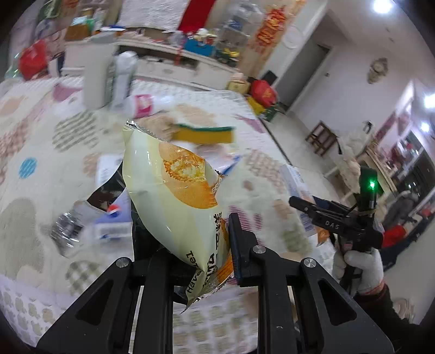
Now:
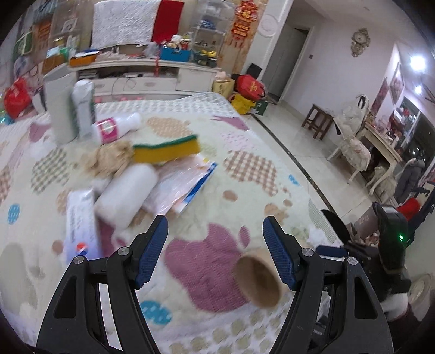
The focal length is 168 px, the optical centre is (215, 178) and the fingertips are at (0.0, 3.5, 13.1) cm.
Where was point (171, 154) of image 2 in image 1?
[210, 139]
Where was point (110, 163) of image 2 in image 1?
[155, 135]
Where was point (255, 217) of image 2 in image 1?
[267, 208]
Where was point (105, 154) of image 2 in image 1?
[151, 125]
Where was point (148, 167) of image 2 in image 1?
[192, 146]
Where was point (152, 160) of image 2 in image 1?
[193, 141]
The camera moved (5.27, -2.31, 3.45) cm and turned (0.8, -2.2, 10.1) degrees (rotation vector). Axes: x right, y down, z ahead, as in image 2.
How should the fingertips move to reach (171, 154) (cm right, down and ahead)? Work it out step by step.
In image 1: (210, 139)
Lens distortion: small
Corrected for the turn = (210, 139) rotated by (-0.8, 2.2, -10.1) degrees = (210, 142)
Shift in x = 210 - 171 = 39 px
Pixels from centre = 210 - 215 = -5 px
Depth = (focal length * move right - pixels from centre * move ahead) / shift = (168 * 5.27 - (-5) * 3.45) / 39 = (885.36 - (-17.25)) / 39 = 902.61 / 39 = 23.1 cm
Right of the camera = (x - centre x) * depth / focal length = (171 - 215) * 23.1 / 168 = -6.1 cm
Down from the camera = (y - centre y) * depth / focal length = (154 - 178) * 23.1 / 168 = -3.3 cm
From the fingertips = (right, down, depth) - fingertips = (-6.1, -3.3, 23.1) - (0.0, 3.5, 13.1) = (-6.1, -6.8, 10.0) cm
Between the fingers? no
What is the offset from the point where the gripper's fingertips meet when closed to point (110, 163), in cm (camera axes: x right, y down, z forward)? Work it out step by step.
In image 1: (155, 135)
Lens distortion: too large to triangulate
Depth by eye ≈ 18.7 cm
Right of the camera ≈ -13.7 cm
Down from the camera ≈ -1.9 cm
From the fingertips = (right, down, depth) - fingertips = (-13.7, -1.9, 18.7) - (0.0, 3.5, 13.1) = (-13.7, -5.4, 5.6) cm
Between the fingers? no
